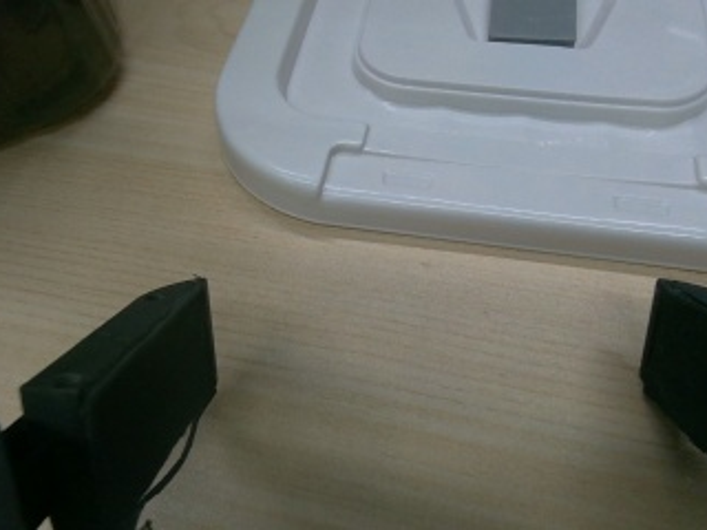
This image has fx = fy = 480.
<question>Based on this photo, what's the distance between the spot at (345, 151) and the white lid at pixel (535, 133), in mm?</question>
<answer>I'd say 50 mm.</answer>
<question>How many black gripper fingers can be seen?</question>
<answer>Two black gripper fingers can be seen.</answer>
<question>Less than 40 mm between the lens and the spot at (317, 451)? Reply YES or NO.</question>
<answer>NO</answer>
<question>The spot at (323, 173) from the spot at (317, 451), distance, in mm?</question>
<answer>Around 63 mm, point to point.</answer>
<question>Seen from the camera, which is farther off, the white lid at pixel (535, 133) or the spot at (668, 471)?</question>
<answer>The white lid at pixel (535, 133).</answer>
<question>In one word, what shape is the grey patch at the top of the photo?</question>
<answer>Rectangular</answer>
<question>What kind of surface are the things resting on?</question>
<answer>They are resting on a light surface with a wood-grain look.</answer>
